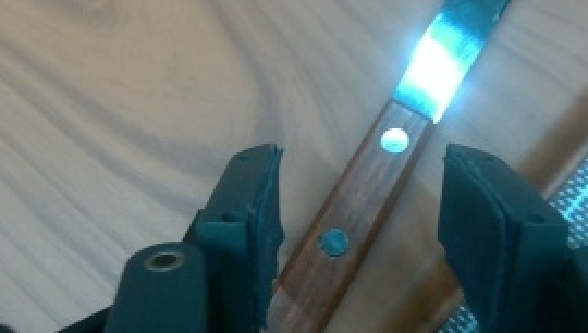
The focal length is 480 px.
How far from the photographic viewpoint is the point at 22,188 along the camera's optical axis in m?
0.129

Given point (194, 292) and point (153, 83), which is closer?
point (194, 292)

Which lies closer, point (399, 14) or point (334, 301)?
point (334, 301)

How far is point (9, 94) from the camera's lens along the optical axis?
0.445 ft

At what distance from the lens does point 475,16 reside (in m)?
0.117

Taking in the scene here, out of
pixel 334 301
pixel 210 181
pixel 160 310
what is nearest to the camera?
pixel 160 310

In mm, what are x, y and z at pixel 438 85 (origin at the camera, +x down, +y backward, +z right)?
(-20, -113, 35)

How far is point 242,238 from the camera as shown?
72mm

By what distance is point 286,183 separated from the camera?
0.120 metres

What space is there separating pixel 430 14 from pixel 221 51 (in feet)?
0.186

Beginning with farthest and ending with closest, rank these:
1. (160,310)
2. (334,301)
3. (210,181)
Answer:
(210,181), (334,301), (160,310)

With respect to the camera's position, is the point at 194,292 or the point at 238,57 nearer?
the point at 194,292

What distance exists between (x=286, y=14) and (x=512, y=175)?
0.252ft

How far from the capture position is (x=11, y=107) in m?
0.135

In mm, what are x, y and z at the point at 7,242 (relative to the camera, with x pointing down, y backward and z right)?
(20, -127, -74)

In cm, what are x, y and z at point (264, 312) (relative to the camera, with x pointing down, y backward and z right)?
(2.5, -8.2, -0.5)

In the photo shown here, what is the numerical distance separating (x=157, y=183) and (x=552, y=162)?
9.7 centimetres

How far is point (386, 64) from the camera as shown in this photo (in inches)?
4.82

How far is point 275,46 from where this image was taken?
12.8cm

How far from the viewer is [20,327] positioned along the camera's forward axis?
0.122 m

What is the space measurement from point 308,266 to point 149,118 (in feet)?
0.206

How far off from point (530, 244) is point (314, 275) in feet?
0.139

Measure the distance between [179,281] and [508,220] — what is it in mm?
48
